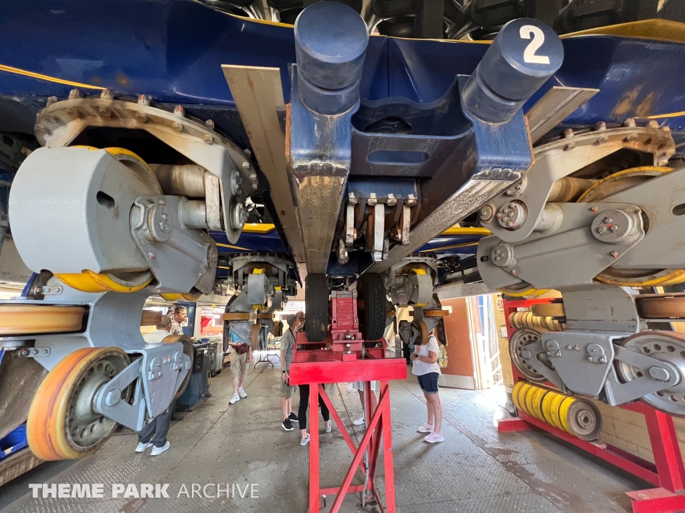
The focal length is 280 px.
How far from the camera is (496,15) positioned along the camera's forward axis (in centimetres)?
173

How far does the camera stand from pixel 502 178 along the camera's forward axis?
3.03 ft

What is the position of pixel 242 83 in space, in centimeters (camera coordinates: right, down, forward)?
(-35, -60, 97)

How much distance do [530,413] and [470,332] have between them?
322 cm

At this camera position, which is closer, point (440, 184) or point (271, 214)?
point (440, 184)

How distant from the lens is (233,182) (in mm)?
1481

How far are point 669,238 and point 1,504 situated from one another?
5999 mm

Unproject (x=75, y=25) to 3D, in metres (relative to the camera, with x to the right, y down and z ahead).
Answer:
(-0.99, -0.86, 1.04)

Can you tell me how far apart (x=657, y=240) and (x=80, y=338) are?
2.88 m

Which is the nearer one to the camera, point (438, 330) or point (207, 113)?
point (207, 113)

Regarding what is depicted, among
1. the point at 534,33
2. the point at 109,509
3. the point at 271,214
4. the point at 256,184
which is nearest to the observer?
the point at 534,33

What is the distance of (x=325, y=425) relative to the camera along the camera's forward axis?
4.80 m

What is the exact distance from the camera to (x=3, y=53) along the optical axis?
41.6 inches

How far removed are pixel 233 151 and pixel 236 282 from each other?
3481mm

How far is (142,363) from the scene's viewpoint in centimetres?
140

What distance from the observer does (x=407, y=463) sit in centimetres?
358

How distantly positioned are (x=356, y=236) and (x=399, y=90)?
758mm

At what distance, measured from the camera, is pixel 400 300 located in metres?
4.09

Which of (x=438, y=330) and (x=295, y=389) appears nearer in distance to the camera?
(x=438, y=330)

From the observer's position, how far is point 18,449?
8.99ft

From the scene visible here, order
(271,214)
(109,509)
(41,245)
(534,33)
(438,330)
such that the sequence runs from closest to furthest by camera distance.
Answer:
(534,33)
(41,245)
(271,214)
(109,509)
(438,330)

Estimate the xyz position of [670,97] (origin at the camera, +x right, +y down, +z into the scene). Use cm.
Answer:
(158, -77, 134)

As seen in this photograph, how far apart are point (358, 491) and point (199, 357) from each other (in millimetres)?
5343
